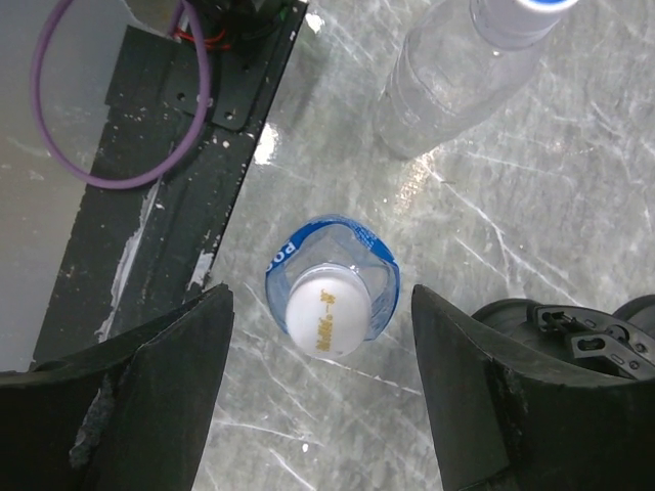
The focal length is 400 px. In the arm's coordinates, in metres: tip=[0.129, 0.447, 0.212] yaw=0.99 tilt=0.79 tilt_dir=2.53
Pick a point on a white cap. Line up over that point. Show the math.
White cap: pixel (329, 307)
Where the gripper would land: (320, 293)
Offset right in the picture ≈ 0.002 m
Offset up in the picture ≈ -0.002 m
Picture right, in the arm's axes = (cos(yaw), sin(yaw)) = (cos(0.99), sin(0.99)) = (0.549, 0.836)
Picture up, in the arm's axes = (-sin(yaw), cos(yaw)) = (-0.836, 0.549)
Move = offset right × picture right + offset up × picture up = 0.002 × (0.549, 0.836) + (-0.002) × (-0.836, 0.549) = (0.003, 0.001) m
Goal = tip + move = (0.129, 0.447) + (0.003, 0.001) = (0.132, 0.448) m
Length of the move = √(0.003² + 0.001²) = 0.003 m
Lined up before moving (within 0.02 m)? 0.003 < 0.02, so yes
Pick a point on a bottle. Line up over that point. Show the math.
Bottle: pixel (333, 276)
Where the gripper would land: (320, 293)
Offset right in the picture ≈ 0.004 m
Offset up in the picture ≈ 0.009 m
Picture right, in the arm's axes = (cos(yaw), sin(yaw)) = (cos(0.99), sin(0.99)) = (0.549, 0.836)
Picture up, in the arm's axes = (-sin(yaw), cos(yaw)) = (-0.836, 0.549)
Move = offset right × picture right + offset up × picture up = 0.004 × (0.549, 0.836) + 0.009 × (-0.836, 0.549) = (-0.005, 0.008) m
Goal = tip + move = (0.129, 0.447) + (-0.005, 0.008) = (0.124, 0.455) m
Length of the move = √((-0.005)² + 0.008²) = 0.009 m
Lined up before moving (within 0.02 m)? 0.009 < 0.02, so yes
